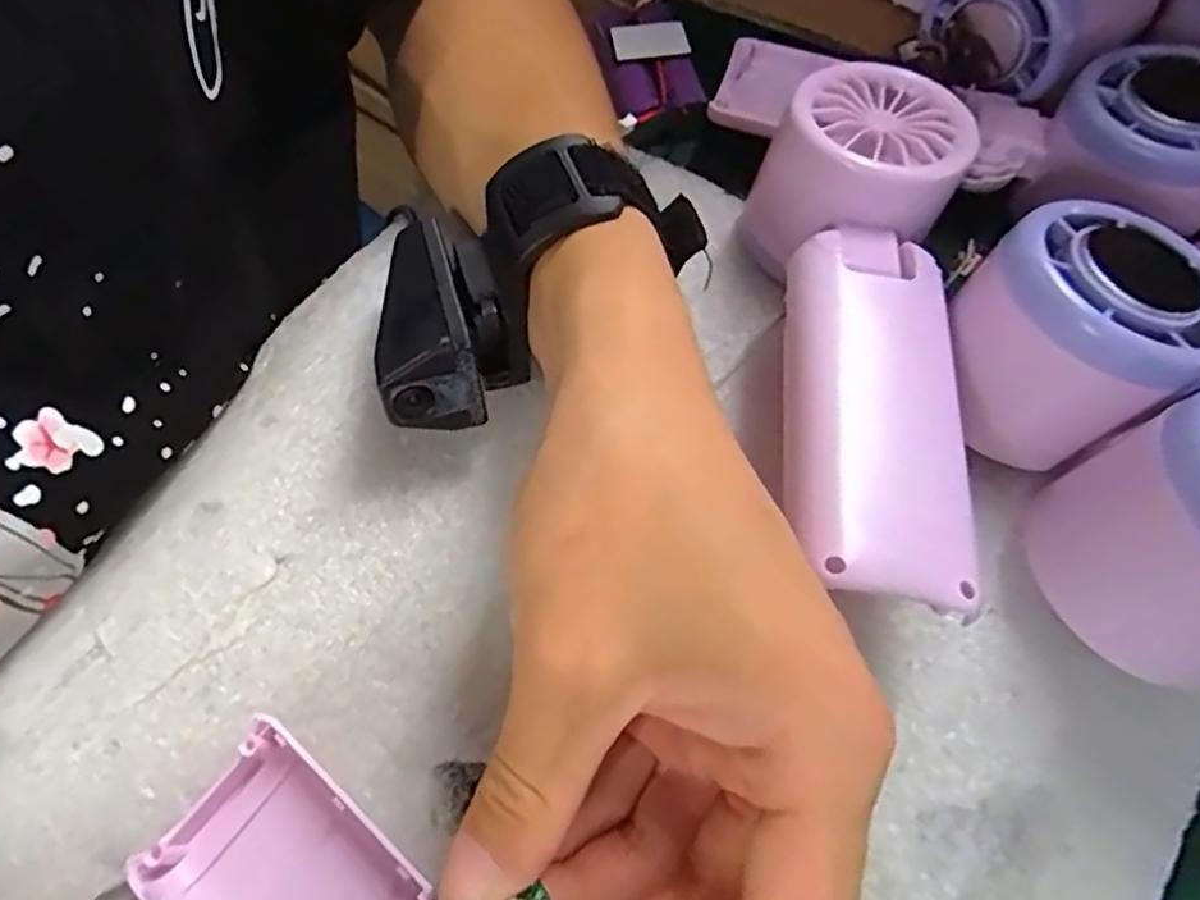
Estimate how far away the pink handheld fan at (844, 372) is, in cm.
22.3
